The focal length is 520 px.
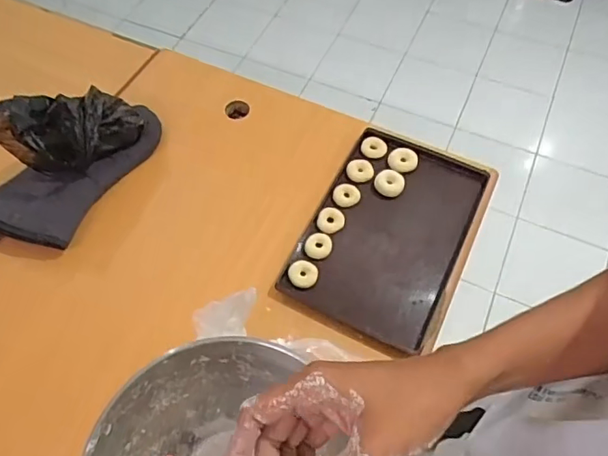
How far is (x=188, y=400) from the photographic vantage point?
0.57 meters

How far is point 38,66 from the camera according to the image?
3.591 feet

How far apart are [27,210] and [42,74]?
405 millimetres

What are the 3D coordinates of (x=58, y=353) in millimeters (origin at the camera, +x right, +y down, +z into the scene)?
(-404, 207, 846)

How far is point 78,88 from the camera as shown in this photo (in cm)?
107.9

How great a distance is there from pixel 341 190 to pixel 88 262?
447 millimetres

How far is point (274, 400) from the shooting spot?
0.32 meters

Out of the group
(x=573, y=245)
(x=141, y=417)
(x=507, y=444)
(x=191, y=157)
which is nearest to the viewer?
(x=507, y=444)

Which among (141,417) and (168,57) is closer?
(141,417)

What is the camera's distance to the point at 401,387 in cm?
32.2

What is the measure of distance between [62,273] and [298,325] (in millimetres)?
404

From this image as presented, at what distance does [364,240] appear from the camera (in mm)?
883

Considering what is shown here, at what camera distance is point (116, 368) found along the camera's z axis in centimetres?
87.8

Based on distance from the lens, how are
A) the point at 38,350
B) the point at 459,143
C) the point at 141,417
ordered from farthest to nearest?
the point at 459,143 > the point at 38,350 > the point at 141,417

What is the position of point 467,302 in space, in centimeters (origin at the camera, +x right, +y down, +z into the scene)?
(47.9, 21.9, 154.5)

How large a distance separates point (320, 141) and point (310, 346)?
1.382 feet

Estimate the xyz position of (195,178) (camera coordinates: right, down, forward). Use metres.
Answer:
(-0.198, -0.091, 0.945)

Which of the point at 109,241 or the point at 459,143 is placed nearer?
the point at 109,241

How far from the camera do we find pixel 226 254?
947 millimetres

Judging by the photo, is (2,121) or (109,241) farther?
(109,241)

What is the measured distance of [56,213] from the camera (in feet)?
2.82

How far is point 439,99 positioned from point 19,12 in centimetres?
139.3

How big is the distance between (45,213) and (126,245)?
0.460 ft
